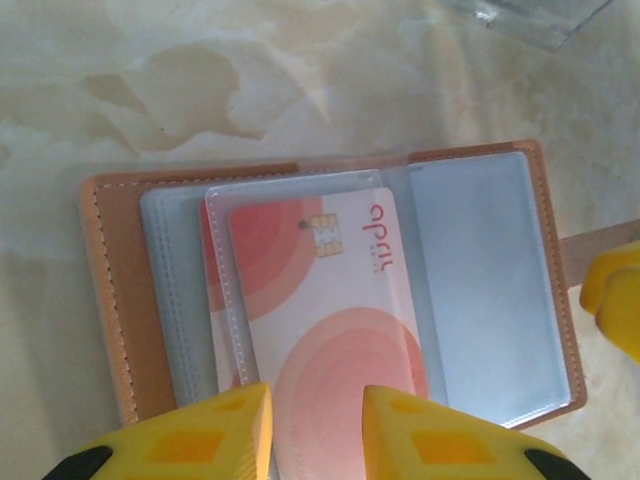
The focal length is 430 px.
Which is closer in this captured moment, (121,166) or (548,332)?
(121,166)

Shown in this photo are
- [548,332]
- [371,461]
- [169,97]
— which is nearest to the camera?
[371,461]

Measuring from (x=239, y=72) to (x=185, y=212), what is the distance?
0.151ft

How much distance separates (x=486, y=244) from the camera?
0.159 metres

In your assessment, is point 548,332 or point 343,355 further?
point 548,332

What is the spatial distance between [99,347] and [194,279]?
27 millimetres

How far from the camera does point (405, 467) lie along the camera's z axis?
5.9cm

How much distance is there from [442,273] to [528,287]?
4.8 centimetres

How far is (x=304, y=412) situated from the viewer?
0.361 feet

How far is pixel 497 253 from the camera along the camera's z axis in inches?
6.35

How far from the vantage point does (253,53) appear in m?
0.125

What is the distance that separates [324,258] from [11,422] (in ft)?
0.266

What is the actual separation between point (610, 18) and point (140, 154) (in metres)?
0.274

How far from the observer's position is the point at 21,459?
8.7 centimetres

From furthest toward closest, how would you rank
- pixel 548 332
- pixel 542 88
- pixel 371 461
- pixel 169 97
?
pixel 542 88 → pixel 548 332 → pixel 169 97 → pixel 371 461

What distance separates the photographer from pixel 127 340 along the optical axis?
0.098m

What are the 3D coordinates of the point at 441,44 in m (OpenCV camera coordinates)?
(0.048, -0.077, 0.168)

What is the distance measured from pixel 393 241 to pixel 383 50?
0.231ft

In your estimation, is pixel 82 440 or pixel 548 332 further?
pixel 548 332

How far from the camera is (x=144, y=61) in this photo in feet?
0.355

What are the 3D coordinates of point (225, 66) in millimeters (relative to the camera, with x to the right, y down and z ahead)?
(-27, -49, 120)

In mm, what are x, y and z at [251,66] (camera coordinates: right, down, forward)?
(-20, -51, 124)

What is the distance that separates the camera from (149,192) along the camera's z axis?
0.334ft
